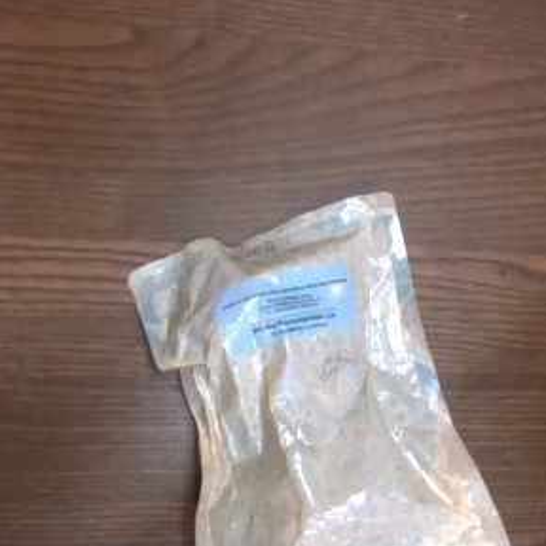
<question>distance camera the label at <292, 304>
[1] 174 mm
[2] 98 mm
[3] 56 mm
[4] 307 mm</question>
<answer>4</answer>
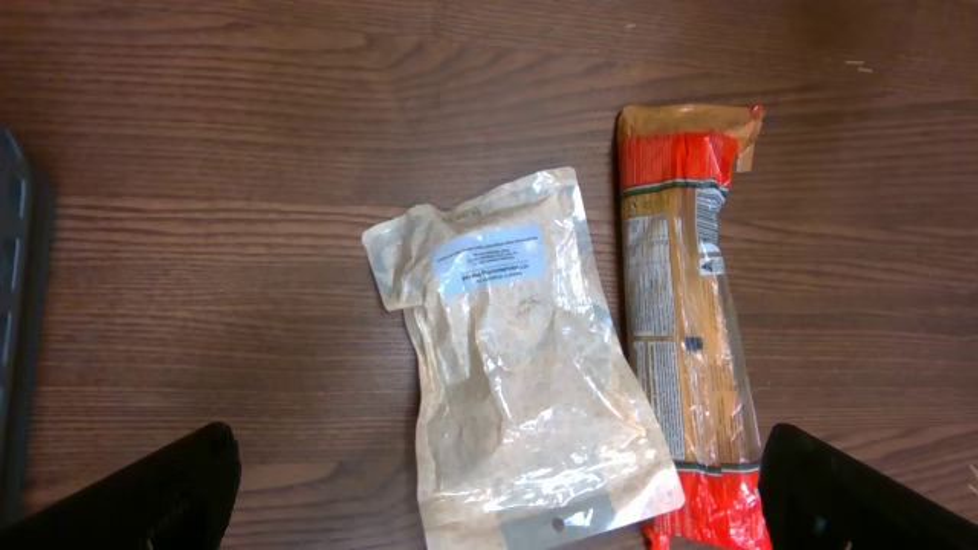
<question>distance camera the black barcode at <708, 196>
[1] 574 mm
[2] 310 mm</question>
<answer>2</answer>
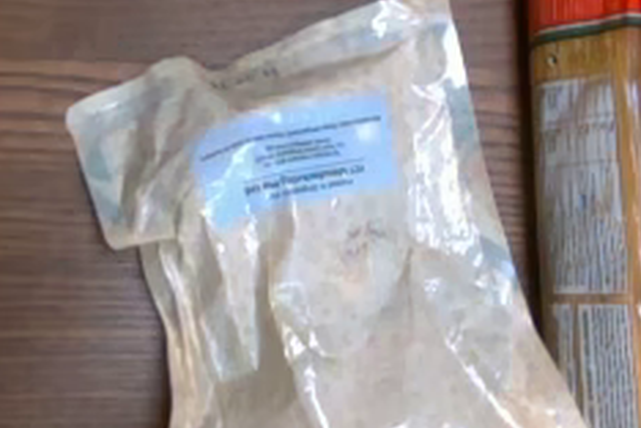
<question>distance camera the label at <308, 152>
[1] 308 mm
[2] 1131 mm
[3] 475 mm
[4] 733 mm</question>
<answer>1</answer>
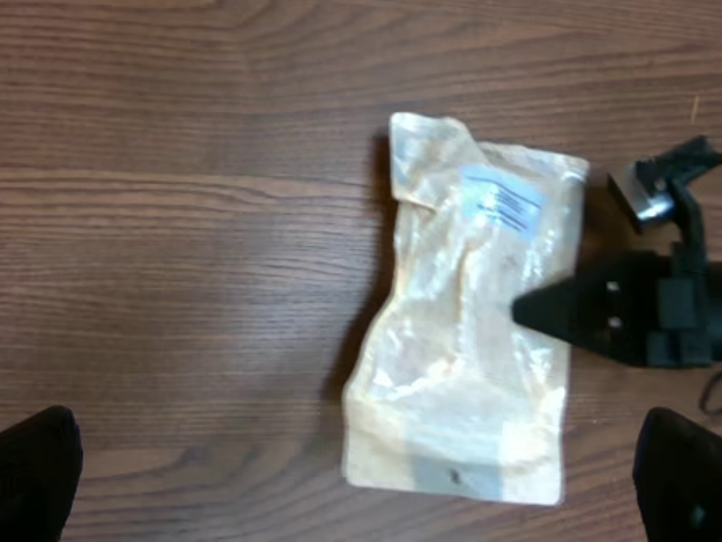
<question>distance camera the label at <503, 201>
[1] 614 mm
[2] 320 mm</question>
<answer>2</answer>
